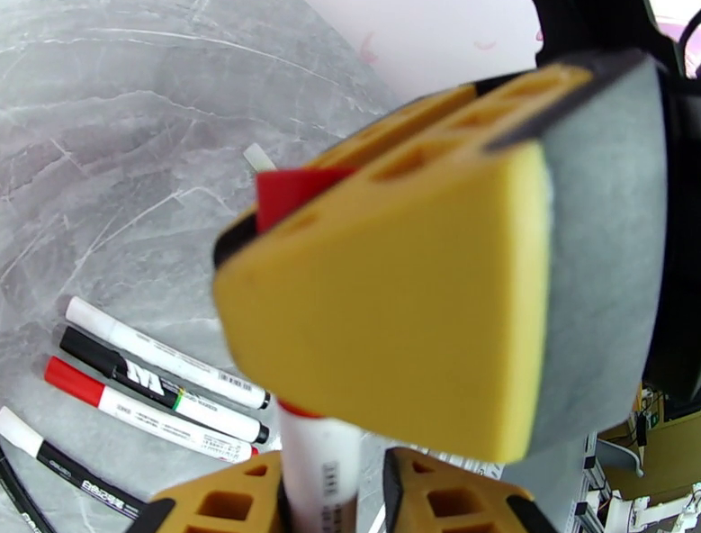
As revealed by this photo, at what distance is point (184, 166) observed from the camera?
0.263 m

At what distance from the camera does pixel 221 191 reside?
27.9 cm

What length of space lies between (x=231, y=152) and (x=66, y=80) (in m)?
0.170

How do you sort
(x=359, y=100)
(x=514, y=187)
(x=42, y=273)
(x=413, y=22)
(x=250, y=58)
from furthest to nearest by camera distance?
(x=413, y=22) → (x=359, y=100) → (x=250, y=58) → (x=42, y=273) → (x=514, y=187)

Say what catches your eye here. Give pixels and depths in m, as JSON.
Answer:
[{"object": "pen", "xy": [320, 466], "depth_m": 0.065}]

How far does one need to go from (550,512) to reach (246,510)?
2.113 feet

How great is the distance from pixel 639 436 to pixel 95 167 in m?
2.296

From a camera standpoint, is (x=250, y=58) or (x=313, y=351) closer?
(x=313, y=351)

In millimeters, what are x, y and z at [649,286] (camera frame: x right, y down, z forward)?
(39, 2, 36)

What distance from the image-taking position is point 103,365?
0.565 feet

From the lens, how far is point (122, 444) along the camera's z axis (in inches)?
6.79

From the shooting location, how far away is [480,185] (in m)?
0.027

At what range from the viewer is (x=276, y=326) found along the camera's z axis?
0.131 ft

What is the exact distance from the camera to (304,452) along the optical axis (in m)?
0.064

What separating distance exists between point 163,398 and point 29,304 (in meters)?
0.105

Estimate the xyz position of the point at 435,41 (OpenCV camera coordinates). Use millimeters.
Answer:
(134, -350, 496)

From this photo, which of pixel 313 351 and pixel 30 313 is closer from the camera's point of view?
pixel 313 351

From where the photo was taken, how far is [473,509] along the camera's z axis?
0.205 ft
